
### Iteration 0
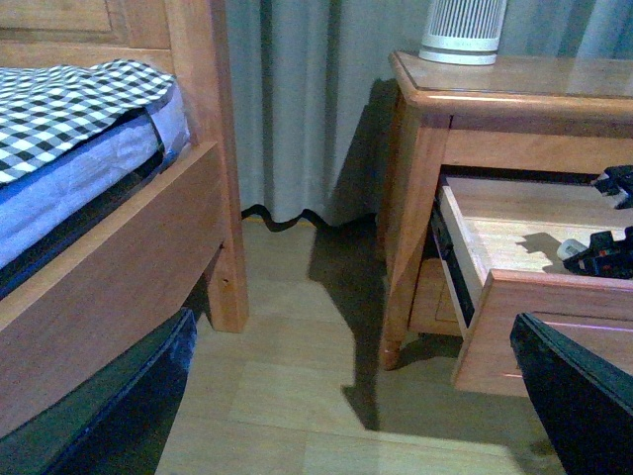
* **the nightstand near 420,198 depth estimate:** 0.514 m
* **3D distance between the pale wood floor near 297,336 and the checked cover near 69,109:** 0.552 m
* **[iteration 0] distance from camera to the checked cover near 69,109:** 0.357 m

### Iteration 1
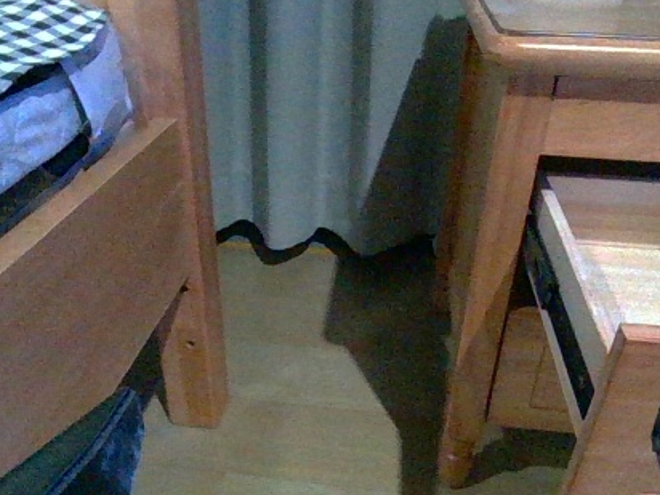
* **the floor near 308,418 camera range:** 0.789 m
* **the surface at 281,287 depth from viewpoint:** 1.069 m
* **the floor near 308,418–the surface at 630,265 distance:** 0.455 m
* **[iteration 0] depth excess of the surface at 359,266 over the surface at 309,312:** 0.161 m
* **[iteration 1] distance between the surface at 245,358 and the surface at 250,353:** 0.014 m
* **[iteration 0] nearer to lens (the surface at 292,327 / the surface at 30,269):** the surface at 30,269
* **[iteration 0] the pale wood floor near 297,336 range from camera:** 0.776 m
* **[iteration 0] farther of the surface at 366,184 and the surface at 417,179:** the surface at 366,184
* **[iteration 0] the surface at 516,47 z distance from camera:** 0.798 m
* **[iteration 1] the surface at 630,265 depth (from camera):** 0.465 m
